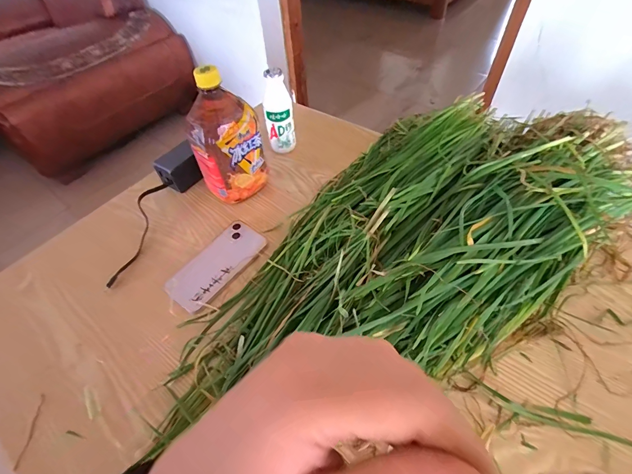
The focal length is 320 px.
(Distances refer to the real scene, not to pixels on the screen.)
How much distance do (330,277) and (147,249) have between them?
0.305 metres

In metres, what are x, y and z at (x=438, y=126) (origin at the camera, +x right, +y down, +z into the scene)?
(0.191, -0.173, 0.505)

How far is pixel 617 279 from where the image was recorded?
1.371 ft

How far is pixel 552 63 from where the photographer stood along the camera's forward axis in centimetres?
83.1

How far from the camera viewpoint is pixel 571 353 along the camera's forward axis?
1.186ft

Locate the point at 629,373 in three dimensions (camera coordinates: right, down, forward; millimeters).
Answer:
(342, 148, 352)

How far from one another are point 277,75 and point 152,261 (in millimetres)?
354

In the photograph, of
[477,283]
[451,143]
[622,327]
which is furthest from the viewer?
[451,143]

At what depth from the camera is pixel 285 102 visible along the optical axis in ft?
1.807

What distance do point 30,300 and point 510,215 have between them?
0.687 m

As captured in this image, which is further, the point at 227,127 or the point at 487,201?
the point at 227,127

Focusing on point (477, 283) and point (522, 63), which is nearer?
point (477, 283)

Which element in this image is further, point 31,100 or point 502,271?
point 31,100

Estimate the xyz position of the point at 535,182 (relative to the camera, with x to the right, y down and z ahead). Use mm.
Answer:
(270, -67, 397)

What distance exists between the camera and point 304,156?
2.265 ft

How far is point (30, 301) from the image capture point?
50.2cm

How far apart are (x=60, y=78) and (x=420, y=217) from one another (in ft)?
6.849

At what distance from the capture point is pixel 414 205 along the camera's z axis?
41.0 cm

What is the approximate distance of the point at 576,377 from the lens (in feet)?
1.141

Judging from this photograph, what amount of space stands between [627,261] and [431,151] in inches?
11.69

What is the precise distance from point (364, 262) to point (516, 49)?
2.746 ft

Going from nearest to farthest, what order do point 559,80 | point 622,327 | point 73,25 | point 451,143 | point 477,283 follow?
1. point 477,283
2. point 622,327
3. point 451,143
4. point 559,80
5. point 73,25

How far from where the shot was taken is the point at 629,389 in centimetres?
34.2
